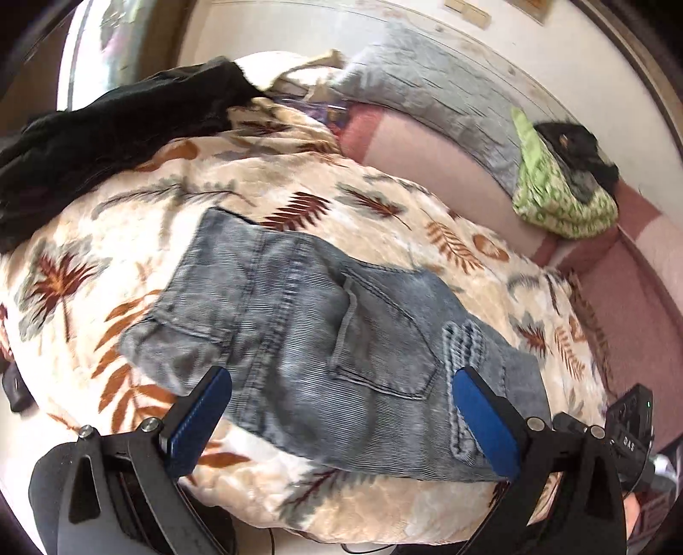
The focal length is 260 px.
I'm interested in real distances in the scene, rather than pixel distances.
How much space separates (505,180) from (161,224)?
30.92 inches

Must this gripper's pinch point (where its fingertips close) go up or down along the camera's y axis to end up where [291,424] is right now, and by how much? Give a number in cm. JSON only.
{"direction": "down", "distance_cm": 4.3}

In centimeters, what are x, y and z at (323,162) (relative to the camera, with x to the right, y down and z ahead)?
(-3.7, -29.0, 52.4)

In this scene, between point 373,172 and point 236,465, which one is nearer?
point 236,465

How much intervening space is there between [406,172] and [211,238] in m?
0.590

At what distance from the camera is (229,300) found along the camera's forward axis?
186 millimetres

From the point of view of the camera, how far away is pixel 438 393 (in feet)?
0.732

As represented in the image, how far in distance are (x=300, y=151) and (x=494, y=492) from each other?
2.183 feet

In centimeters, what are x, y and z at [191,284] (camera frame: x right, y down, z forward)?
(-11.7, -0.8, 18.2)

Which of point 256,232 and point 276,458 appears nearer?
point 276,458

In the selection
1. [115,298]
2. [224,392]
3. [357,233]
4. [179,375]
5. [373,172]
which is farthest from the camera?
[373,172]

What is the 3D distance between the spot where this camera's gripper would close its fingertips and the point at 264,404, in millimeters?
59

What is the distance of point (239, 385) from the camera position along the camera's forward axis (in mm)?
148

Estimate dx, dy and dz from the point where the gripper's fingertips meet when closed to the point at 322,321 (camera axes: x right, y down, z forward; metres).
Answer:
(-0.013, -0.015, 0.060)

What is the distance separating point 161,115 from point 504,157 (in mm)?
796

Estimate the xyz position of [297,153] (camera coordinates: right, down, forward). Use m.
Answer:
(-0.086, -0.280, 0.467)

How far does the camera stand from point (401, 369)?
0.224m

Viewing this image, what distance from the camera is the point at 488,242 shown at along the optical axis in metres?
0.590

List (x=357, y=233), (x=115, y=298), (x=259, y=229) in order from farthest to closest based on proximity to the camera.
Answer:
(x=357, y=233)
(x=259, y=229)
(x=115, y=298)

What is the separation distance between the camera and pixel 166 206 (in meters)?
0.249

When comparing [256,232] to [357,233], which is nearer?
[256,232]

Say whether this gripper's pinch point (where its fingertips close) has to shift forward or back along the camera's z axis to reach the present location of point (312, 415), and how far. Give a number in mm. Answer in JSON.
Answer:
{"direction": "forward", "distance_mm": 21}

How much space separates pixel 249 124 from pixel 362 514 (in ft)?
2.387

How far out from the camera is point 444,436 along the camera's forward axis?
0.630 feet

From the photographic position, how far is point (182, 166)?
11.74 inches

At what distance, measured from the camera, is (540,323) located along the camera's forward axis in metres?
0.424

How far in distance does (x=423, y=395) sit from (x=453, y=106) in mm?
685
